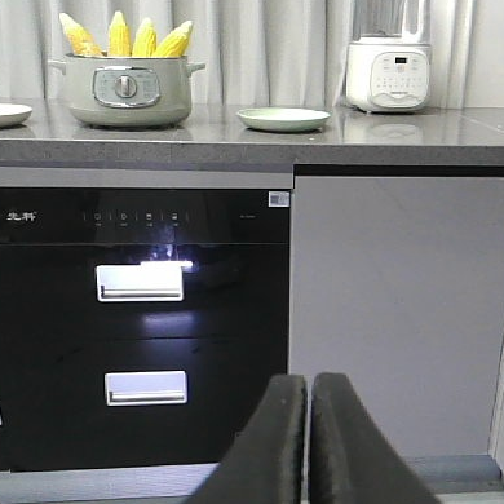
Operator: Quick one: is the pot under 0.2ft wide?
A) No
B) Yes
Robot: A)
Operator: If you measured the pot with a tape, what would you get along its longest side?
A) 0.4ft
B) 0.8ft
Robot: B)
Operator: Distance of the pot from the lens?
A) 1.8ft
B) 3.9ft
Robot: B)
